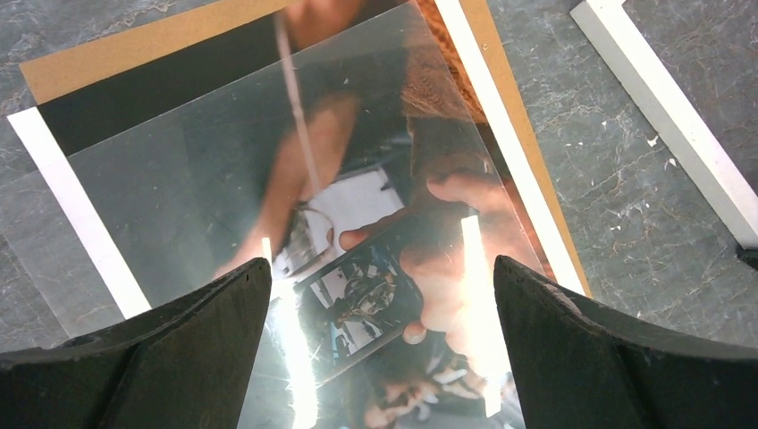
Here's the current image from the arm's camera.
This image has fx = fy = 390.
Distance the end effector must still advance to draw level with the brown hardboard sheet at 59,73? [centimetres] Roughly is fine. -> The axial distance from the jaws to the brown hardboard sheet at 59,73 is 14 centimetres.
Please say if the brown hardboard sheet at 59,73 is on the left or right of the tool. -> In the photo, the brown hardboard sheet at 59,73 is found to the left of the gripper.
